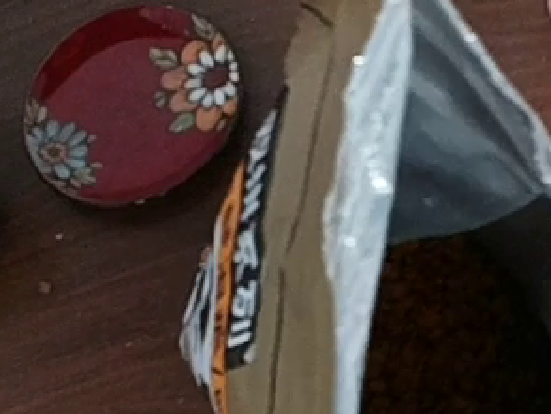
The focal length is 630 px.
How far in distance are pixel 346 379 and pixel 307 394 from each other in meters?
0.010

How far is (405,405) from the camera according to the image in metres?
0.260

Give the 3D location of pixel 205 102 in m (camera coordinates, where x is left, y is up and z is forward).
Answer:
(0.049, 0.073, 0.440)

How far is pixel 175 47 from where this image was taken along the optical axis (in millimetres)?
457

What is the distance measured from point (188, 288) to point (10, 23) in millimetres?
278

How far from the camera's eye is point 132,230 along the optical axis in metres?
0.422

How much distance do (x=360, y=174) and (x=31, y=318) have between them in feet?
1.234

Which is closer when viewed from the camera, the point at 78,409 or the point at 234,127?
the point at 78,409

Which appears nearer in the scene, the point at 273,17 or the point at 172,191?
the point at 172,191

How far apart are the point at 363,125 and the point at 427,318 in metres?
0.208

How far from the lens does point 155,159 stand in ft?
1.411

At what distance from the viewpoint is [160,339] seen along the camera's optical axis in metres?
0.397

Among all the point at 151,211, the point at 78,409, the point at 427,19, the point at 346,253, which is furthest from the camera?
the point at 151,211

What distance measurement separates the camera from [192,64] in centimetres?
45.1

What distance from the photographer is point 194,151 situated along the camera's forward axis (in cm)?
42.7

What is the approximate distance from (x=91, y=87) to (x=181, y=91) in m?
0.069

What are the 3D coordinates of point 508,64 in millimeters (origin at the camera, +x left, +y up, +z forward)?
(-172, 112, 452)

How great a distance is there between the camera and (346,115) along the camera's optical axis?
85mm

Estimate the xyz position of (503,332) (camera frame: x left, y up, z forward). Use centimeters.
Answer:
(-10.3, -5.6, 27.0)

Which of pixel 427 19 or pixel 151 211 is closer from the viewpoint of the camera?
pixel 427 19

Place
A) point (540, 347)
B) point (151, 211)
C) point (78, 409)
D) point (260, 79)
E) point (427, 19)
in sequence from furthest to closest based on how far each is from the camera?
point (260, 79) > point (151, 211) > point (78, 409) > point (540, 347) > point (427, 19)

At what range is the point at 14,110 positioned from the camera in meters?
0.460

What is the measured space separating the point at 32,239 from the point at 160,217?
0.094 metres
